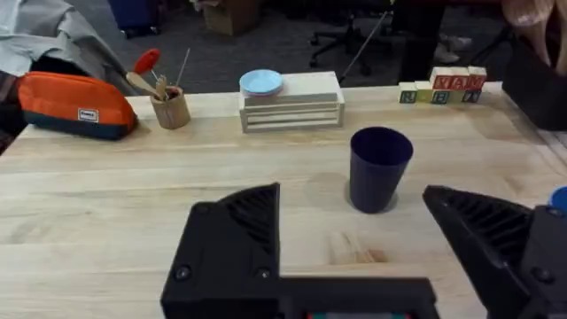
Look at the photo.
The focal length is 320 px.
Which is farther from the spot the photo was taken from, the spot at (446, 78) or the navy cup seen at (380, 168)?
the spot at (446, 78)
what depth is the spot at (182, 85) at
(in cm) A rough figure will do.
247 centimeters
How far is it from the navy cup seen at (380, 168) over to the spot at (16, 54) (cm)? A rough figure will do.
119 centimeters
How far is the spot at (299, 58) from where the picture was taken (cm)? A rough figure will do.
273 centimeters
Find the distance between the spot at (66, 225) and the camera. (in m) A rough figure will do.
0.46 meters
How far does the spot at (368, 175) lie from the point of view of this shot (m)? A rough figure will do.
0.39 meters
